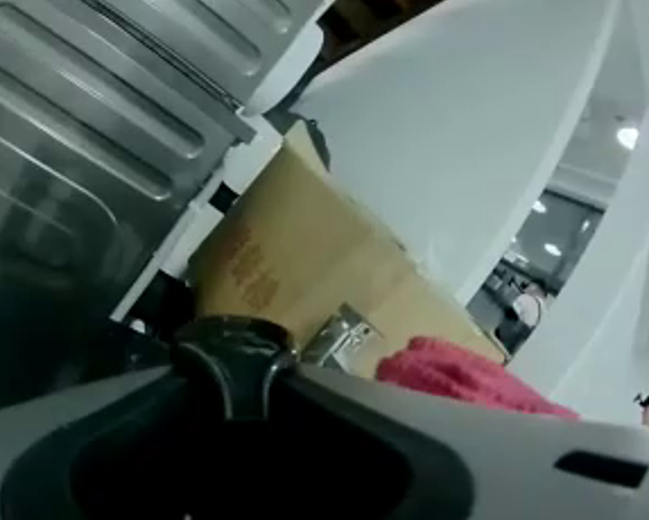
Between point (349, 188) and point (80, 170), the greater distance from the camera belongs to point (349, 188).
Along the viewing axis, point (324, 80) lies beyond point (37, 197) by 174.1 centimeters.
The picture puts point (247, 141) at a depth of 57.1 centimeters.
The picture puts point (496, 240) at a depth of 103.3 centimeters.
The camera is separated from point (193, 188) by 56.2 centimeters.
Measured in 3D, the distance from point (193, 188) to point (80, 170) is 20.0 centimeters.
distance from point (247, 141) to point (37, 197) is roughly 38.3 centimeters
